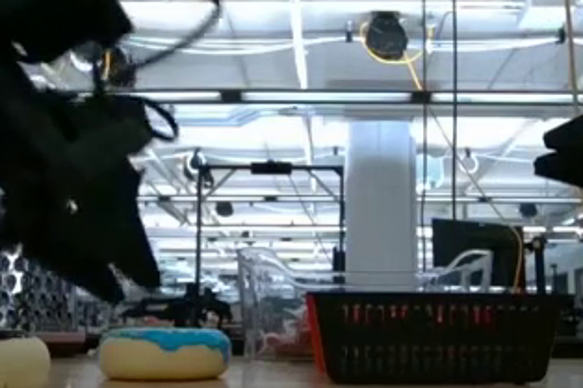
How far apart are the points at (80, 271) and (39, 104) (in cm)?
11.9
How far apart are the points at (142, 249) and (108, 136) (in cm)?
8.1
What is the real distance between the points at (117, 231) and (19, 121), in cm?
8.9
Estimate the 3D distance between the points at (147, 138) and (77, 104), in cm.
8.9
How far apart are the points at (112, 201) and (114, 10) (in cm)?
12.3
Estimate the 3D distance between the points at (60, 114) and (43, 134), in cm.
2.4
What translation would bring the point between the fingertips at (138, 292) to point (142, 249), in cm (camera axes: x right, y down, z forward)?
1.3, -2.9, -3.6
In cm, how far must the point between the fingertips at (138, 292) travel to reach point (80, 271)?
4.9
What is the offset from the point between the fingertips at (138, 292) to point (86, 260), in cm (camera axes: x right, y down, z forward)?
-4.3, -2.2, 1.8
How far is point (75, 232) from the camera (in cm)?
36.5
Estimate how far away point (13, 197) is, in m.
0.384
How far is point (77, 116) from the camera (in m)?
0.393
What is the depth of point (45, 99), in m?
0.388
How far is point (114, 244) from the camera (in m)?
0.373
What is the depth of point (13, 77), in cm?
37.9
